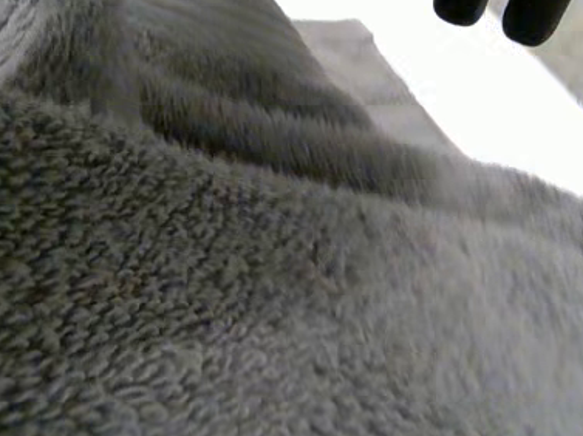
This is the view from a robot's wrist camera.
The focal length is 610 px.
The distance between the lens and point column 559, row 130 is 51 cm.
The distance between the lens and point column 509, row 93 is 50 cm.
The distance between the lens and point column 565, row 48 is 63 cm.
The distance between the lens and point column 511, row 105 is 48 cm.
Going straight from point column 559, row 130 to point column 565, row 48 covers 17 cm.
